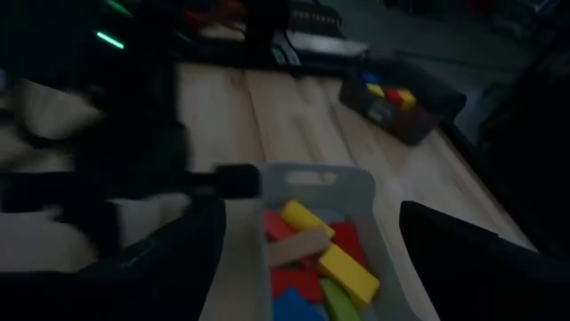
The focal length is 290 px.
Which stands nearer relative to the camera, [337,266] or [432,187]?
[337,266]

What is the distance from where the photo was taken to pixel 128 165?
6.82 inches

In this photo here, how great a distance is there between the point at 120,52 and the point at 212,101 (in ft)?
0.96

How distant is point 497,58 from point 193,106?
4.67m

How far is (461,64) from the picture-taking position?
335.7 cm

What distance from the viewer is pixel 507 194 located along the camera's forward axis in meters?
0.48

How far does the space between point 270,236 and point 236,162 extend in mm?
124

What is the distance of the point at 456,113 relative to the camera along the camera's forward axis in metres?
0.65

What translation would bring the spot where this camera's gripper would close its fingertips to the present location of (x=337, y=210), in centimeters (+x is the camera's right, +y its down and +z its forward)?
(5.2, 4.4, 26.0)

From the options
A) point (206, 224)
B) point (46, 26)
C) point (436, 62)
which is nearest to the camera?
point (206, 224)

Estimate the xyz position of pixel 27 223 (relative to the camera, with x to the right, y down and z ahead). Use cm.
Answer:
(-25.2, 5.9, 27.7)

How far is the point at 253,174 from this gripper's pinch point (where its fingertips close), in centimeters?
13.5

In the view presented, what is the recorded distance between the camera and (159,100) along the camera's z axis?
223 mm

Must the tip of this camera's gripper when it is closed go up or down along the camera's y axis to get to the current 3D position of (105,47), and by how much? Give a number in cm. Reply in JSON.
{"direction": "up", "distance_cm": 8.5}

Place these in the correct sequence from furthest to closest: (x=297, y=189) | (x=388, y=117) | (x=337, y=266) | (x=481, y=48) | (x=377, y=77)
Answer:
(x=481, y=48), (x=377, y=77), (x=388, y=117), (x=297, y=189), (x=337, y=266)

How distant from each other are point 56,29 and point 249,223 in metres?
0.25

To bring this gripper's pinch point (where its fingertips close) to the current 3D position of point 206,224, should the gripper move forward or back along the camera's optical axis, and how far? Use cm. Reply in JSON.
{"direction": "back", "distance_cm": 2.4}

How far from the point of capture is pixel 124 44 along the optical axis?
18.1 centimetres

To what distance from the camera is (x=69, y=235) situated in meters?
0.28

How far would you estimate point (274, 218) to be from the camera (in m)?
0.33

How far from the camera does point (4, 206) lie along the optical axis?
0.20 metres

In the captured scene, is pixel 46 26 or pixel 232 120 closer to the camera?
pixel 46 26

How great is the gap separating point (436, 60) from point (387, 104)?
3288 mm

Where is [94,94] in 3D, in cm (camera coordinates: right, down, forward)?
(-13.3, -4.6, 19.7)

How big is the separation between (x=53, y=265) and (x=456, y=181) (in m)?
0.56

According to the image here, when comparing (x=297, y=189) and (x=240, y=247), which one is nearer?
(x=240, y=247)

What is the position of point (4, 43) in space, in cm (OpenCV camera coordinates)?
(-14.1, -5.9, 14.3)
